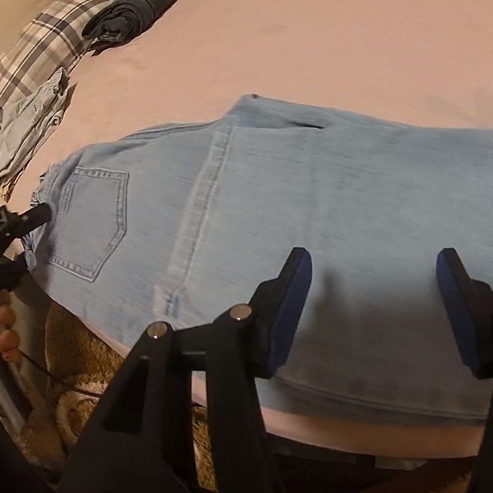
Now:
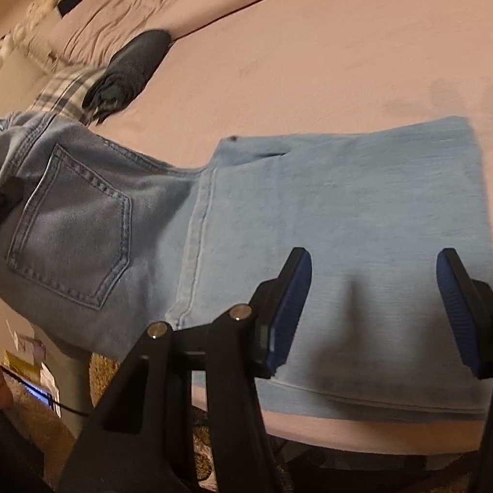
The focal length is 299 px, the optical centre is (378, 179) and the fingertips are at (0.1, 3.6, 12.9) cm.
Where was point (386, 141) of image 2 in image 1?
[437, 140]
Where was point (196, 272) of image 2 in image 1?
[196, 242]
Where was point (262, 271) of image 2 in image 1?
[280, 253]
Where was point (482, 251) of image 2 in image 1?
out of view
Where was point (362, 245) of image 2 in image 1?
[400, 242]
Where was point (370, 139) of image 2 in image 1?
[421, 133]
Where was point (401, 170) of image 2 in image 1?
[448, 172]
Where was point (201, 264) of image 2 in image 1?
[204, 233]
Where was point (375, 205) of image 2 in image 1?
[419, 201]
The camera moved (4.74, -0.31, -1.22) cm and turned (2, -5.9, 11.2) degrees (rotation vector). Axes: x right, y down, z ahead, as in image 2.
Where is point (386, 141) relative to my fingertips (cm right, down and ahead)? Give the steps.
In image 1: (437, 140)
Lens distortion: small
With the camera's turn undone = (437, 140) rotated by (-2, 5.9, -11.2) degrees = (461, 136)
Shift in x = 461 - 386 = 75 px
Pixels from centre = 461 - 378 = 83 px
Depth = (focal length · move right - pixels from centre · move ahead) / shift = (299 · 4.74 - 83 · (-1.22)) / 75 = (1417.26 - (-101.26)) / 75 = 1518.52 / 75 = 20.2 cm
Right of the camera = (x - centre x) · depth / focal length = (386 - 378) · 20.2 / 299 = 0.5 cm
Down from the camera = (y - centre y) · depth / focal length = (141 - 179) · 20.2 / 299 = -2.6 cm
From the fingertips = (right, down, depth) - fingertips = (0.5, -2.6, 20.2) - (0.1, 3.6, 12.9) = (0.4, -6.2, 7.3) cm
If I closed now, would that point be between the fingertips? no
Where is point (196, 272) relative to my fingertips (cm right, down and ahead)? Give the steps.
In image 1: (196, 242)
Lens distortion: too large to triangulate
Depth ≈ 18.0 cm
Right of the camera ≈ -13.3 cm
Down from the camera ≈ 6.8 cm
From the fingertips = (right, down, depth) - fingertips = (-13.3, 6.8, 18.0) - (0.1, 3.6, 12.9) = (-13.4, 3.2, 5.1) cm
If I closed now, would that point be between the fingertips? no
